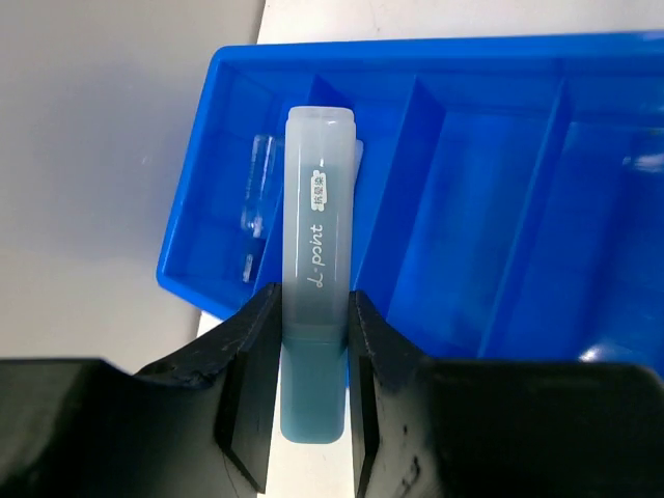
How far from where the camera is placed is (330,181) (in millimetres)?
129

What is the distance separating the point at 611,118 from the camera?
232 millimetres

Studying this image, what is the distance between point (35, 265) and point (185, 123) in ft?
0.563

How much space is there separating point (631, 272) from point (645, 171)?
2.26 inches

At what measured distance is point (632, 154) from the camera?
23.2cm

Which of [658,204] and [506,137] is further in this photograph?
[506,137]

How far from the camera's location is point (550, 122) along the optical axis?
0.208 m

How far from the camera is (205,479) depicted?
0.070 meters

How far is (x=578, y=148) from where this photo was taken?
247mm

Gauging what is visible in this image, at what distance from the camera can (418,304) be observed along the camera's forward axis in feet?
0.958

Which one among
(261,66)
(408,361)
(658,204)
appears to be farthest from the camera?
(261,66)

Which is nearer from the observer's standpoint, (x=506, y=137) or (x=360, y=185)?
(x=506, y=137)

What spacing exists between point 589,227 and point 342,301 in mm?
185

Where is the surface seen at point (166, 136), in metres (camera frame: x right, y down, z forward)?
(-0.147, -0.103, 0.361)

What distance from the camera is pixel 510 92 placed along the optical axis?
9.31 inches

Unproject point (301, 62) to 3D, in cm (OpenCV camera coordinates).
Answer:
(-2.1, -13.1, 27.9)

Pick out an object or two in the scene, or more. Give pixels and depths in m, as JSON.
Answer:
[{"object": "blue tray", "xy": [197, 259], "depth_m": 0.345}, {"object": "frosted marker", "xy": [316, 196], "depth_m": 0.130}]
